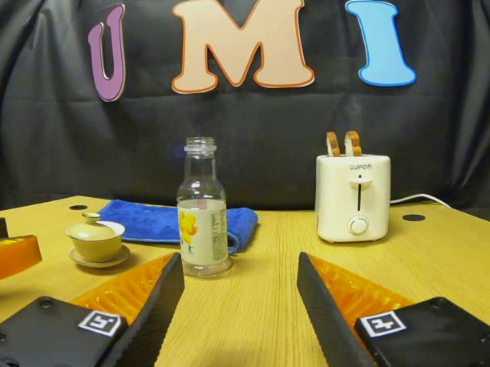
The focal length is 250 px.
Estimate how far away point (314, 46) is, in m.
0.589
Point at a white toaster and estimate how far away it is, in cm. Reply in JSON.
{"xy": [351, 193], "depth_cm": 38.2}
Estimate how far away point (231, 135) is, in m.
0.646
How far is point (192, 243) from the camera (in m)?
0.293
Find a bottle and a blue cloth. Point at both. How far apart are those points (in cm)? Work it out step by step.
Bottle: at (201, 191), depth ≈ 29.6 cm
Blue cloth: at (147, 221), depth ≈ 45.7 cm
Gap in the image plane ≈ 17.9 cm
Depth gap = 45.7 - 29.6 = 16.1 cm
Straight-line distance = sqrt(gap in the image plane^2 + depth gap^2) = sqrt(17.9^2 + 16.1^2) = 24.1 cm
